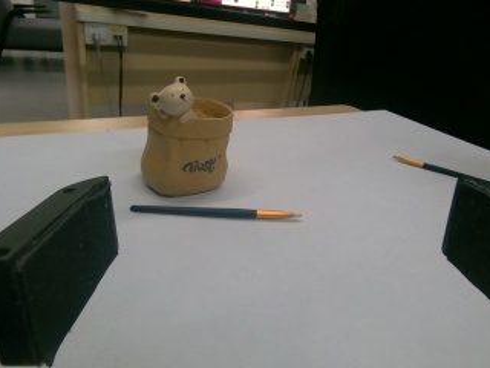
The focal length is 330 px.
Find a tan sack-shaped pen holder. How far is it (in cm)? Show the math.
Position in the image: (184, 151)
Edge pixels: (147, 142), (225, 151)
Size in the image = √((225 − 147)² + (151 − 142)²) = 79 px
Actual size ≈ 7.1 cm
Depth = focal length × actual size ÷ size in the image = 330 × 7.1 ÷ 79 = 29.7 cm
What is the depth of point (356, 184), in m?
0.397
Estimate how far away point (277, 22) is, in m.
1.421
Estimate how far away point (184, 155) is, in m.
0.291
